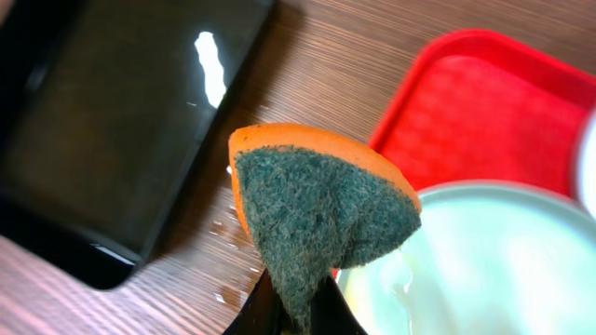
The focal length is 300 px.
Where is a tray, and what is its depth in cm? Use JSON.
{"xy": [487, 114], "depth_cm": 22.7}
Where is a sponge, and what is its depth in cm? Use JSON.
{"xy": [328, 203], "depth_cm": 7.6}
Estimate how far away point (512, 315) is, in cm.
21.2
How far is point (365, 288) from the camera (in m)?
0.216
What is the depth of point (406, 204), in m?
0.085
